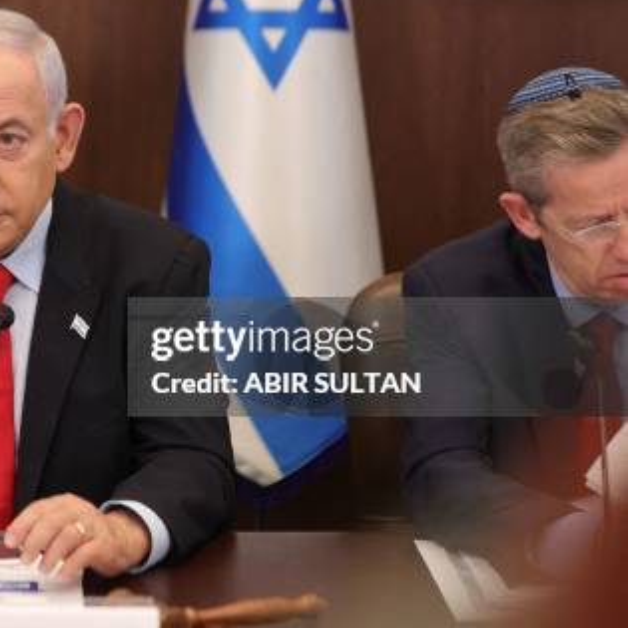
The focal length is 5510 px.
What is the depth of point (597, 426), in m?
5.702
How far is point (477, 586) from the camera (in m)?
5.714
